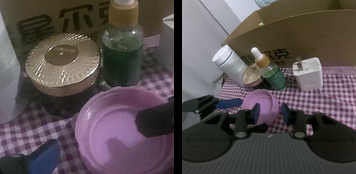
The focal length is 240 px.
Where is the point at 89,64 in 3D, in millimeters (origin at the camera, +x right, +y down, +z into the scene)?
(1, -17, 177)

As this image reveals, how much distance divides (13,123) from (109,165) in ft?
0.307

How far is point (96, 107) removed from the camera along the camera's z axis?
17.6 cm

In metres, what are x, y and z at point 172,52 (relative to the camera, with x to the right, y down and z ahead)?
(0.077, -0.032, 0.203)

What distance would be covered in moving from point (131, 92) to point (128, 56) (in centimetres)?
2.8

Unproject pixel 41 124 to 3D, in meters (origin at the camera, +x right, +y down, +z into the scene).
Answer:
(-0.039, 0.031, 0.195)

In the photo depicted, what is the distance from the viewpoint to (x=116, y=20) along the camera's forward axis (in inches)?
6.40

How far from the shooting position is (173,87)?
205 mm

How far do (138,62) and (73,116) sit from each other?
0.070 metres

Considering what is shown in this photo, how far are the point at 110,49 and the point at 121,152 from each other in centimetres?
7.7

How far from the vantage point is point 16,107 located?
0.196m

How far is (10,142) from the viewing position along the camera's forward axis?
0.187 m

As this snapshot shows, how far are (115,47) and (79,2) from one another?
0.056m

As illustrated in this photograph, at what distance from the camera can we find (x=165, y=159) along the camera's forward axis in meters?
0.146

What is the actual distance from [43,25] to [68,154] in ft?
0.371

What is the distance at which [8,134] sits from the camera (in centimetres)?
19.2

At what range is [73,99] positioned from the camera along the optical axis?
0.181 m

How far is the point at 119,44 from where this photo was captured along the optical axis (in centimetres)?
17.4
